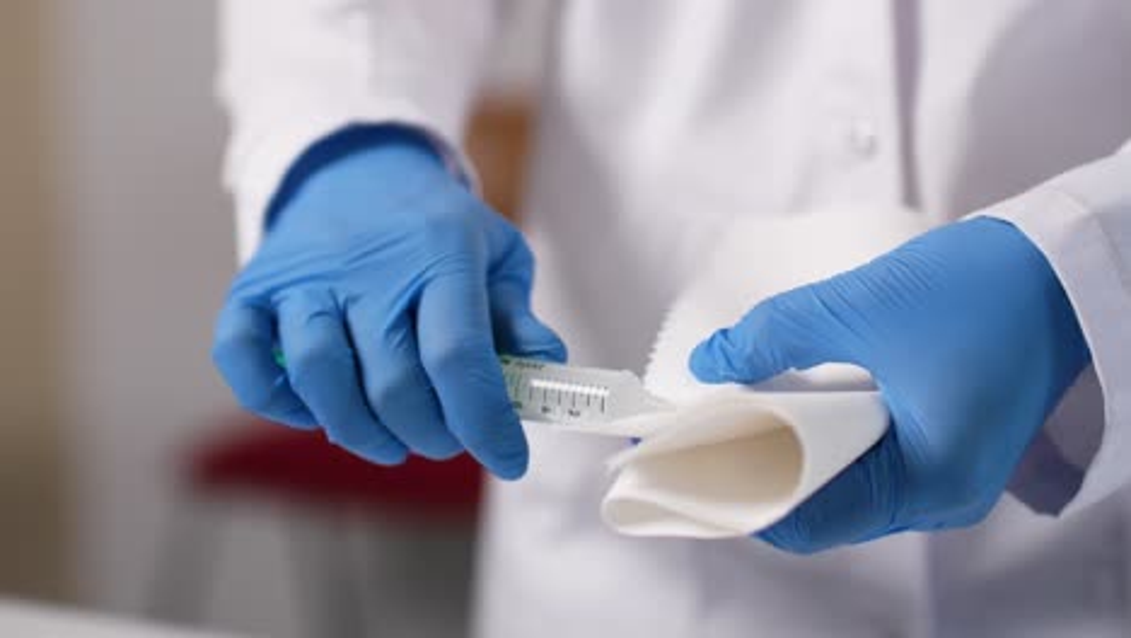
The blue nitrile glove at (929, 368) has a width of 0.090 m.
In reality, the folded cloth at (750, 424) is 0.080 m wide.
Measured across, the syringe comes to 0.020 m.
